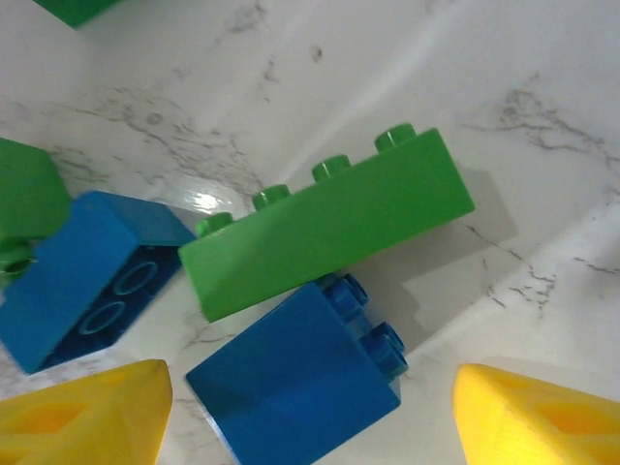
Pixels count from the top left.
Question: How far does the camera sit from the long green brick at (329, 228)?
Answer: The camera is 8.2 cm from the long green brick at (329, 228).

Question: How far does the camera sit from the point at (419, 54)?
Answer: The camera is 10.9 cm from the point at (419, 54).

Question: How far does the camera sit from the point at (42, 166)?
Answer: The camera is 12.7 cm from the point at (42, 166).

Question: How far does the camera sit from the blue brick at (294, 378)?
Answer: The camera is 8.3 cm from the blue brick at (294, 378).

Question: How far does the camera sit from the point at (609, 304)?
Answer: The camera is 9.8 cm from the point at (609, 304).

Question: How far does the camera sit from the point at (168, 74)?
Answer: The camera is 12.6 cm from the point at (168, 74).

